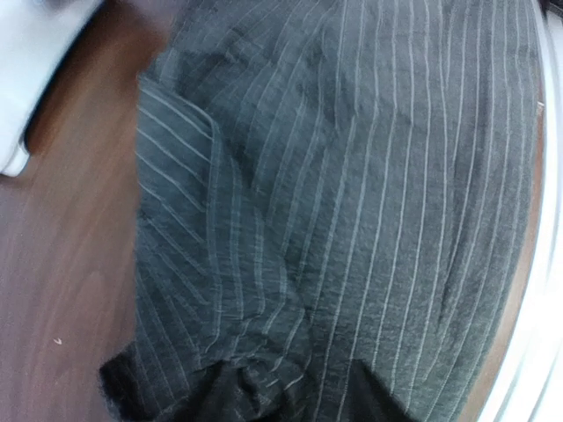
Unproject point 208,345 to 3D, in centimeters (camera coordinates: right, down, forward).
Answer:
(-4.3, 6.7, 14.5)

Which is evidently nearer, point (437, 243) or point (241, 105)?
point (437, 243)

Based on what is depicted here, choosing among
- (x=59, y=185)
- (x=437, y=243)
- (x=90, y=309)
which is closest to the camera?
(x=437, y=243)

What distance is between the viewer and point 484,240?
139mm

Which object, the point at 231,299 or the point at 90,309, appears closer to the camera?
the point at 231,299

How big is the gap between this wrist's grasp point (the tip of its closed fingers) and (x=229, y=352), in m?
0.059

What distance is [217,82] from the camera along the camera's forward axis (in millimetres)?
187

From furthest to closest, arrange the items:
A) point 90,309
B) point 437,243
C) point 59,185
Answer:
point 59,185, point 90,309, point 437,243

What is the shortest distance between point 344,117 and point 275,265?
93 mm

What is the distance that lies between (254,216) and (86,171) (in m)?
0.160

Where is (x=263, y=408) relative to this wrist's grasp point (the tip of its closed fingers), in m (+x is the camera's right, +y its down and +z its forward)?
(-0.014, 0.041, 0.034)

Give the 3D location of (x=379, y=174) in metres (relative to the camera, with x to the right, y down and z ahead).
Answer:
(0.050, -0.025, 0.156)

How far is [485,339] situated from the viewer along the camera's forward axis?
0.411 feet

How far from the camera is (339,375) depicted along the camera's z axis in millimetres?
129

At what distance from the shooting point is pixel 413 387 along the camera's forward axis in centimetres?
12.5

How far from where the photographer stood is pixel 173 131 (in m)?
0.164

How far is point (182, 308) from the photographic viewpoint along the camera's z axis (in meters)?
0.153

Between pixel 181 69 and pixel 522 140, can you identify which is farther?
pixel 181 69

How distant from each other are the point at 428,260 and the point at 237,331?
105mm

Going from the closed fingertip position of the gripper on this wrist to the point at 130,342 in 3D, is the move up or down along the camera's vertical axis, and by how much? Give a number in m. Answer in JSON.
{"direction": "down", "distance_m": 0.028}

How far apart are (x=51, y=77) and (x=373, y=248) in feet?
1.165

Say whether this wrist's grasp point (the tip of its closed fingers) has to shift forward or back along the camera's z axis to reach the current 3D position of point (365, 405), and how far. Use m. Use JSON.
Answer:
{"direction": "back", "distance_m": 0.029}

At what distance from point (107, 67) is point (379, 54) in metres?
0.254

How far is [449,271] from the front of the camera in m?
0.139

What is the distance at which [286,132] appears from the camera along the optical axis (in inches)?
6.55

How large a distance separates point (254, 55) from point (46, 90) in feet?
0.837

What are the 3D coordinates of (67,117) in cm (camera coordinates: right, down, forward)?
(-22.0, -10.2, 22.5)
